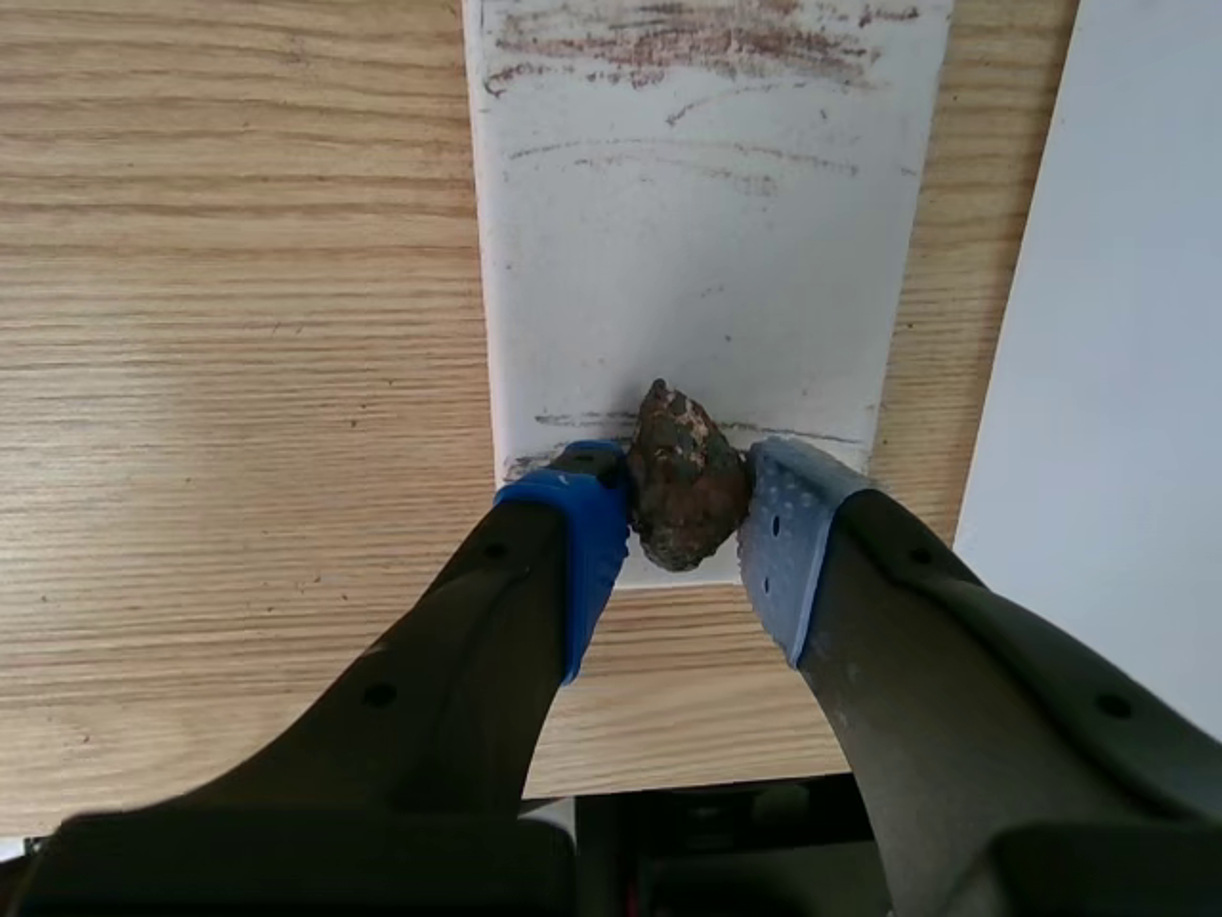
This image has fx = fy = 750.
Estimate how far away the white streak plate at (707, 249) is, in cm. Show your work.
Physical size ≈ 5.8 cm
Edges: (482, 239), (907, 239)
Size in pixels = 907 − 482 = 425 px
Distance = focal length × physical size ÷ size in pixels = 750 × 5.8 ÷ 425 = 10.2 cm
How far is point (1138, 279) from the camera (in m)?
0.122
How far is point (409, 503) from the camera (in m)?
0.128
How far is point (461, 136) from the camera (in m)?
0.102
